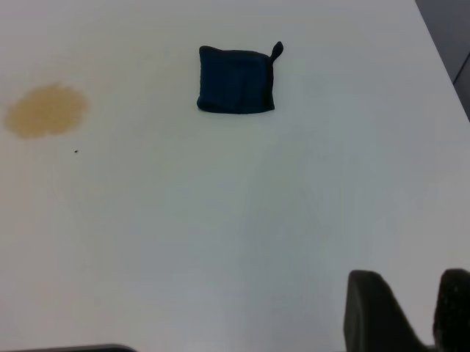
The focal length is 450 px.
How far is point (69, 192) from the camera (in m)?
0.54
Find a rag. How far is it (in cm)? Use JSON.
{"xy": [236, 81], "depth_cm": 63.2}
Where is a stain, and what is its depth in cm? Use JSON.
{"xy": [46, 111], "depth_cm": 61.3}
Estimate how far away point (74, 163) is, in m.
0.57
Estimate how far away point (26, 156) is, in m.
0.57
